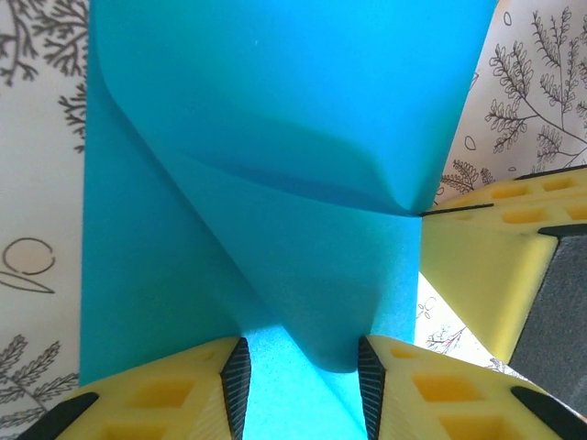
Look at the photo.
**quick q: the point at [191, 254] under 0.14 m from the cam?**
Yes

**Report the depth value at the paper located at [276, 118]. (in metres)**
Approximately 0.079 m.

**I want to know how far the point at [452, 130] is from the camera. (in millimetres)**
108 mm or so.

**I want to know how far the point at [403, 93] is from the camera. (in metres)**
It's 0.094 m away.

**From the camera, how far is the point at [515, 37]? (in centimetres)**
Looks like 11.0 cm.

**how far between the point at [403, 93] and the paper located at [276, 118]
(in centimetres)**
Straight line: 3.7 cm.

